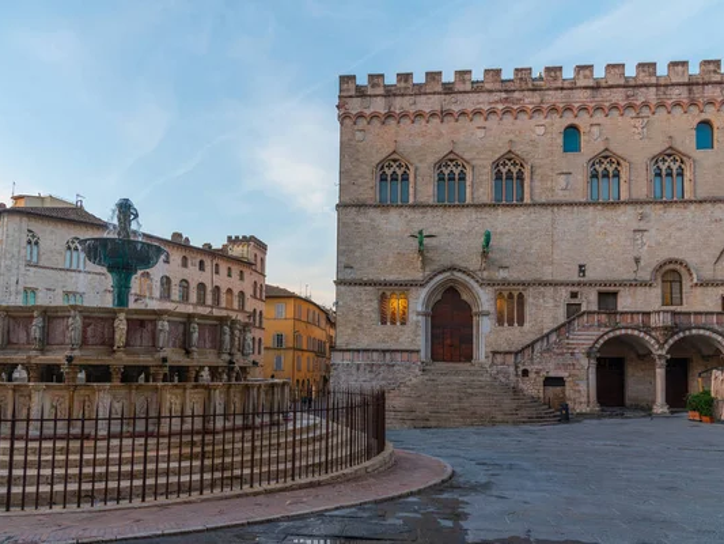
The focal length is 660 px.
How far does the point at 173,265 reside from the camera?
155ft

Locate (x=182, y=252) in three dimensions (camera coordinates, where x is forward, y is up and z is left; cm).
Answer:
(4814, 143, 1301)

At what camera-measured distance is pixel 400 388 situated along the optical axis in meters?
27.7

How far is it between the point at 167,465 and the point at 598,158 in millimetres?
27825

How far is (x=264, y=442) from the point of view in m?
11.1

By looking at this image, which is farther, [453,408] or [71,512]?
[453,408]

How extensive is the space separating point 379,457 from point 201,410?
3477 mm

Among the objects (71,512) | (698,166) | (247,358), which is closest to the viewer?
(71,512)

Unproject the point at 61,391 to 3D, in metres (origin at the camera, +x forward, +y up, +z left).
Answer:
(10.22, -1.83, 4.63)

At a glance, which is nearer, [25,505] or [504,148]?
[25,505]

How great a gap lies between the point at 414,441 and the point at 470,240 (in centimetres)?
1508

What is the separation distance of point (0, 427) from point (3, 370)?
2.54m

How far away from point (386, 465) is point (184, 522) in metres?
5.09

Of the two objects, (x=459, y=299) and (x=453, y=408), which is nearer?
(x=453, y=408)

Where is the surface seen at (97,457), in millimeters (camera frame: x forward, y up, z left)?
(9395, -2627, 3752)

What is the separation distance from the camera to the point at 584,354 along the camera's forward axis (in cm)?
2807

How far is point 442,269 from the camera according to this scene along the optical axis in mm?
31613

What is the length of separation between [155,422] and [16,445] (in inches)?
79.1

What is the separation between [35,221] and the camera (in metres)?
38.6

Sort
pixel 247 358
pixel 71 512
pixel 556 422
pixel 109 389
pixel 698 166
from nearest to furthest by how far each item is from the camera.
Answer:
pixel 71 512, pixel 109 389, pixel 247 358, pixel 556 422, pixel 698 166

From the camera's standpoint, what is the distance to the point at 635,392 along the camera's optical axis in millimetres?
30512

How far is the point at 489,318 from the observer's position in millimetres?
31396

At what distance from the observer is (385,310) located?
105 feet
